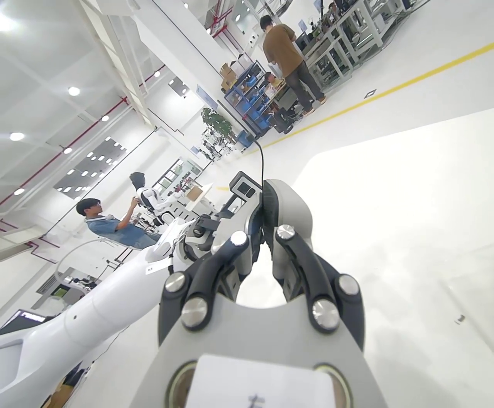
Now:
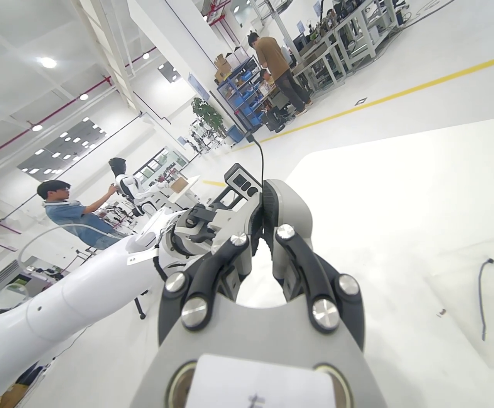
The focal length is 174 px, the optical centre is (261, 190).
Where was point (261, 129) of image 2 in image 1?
[270, 131]
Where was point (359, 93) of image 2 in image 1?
[368, 85]
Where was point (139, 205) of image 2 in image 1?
[159, 215]
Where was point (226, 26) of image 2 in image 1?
[229, 36]
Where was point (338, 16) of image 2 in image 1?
[340, 10]
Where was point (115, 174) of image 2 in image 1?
[136, 188]
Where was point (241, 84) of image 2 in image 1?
[247, 89]
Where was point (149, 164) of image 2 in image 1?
[166, 175]
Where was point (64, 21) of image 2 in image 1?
[82, 51]
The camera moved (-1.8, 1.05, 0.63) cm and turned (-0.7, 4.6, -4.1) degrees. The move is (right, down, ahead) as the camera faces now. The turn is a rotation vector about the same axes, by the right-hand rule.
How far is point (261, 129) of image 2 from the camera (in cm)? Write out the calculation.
Match in image 1: (270, 131)
Lens distortion: small
Corrected for the turn = (270, 131) rotated by (0.7, -4.6, 4.1) degrees = (260, 129)
Shift in x = 260 - 261 = -1 px, too small to triangulate
Depth by eye ≈ 480.9 cm
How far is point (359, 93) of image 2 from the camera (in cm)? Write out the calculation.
Match in image 1: (368, 85)
Lens distortion: small
Corrected for the turn = (368, 85) rotated by (0.7, -4.6, 4.1) degrees = (357, 94)
Shift in x = 357 - 359 = -2 px, too small to triangulate
Depth by eye ≈ 250.3 cm
